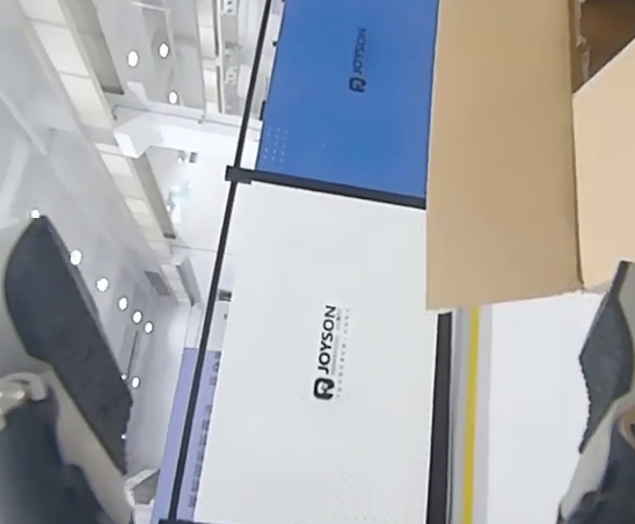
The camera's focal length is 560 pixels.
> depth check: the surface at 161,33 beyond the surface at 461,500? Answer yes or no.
yes
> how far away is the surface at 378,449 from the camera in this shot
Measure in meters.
2.38 metres
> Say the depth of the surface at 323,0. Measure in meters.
2.82 metres
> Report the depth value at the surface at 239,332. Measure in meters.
2.42 metres
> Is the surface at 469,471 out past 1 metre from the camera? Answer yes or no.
yes
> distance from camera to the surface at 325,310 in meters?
2.50 metres
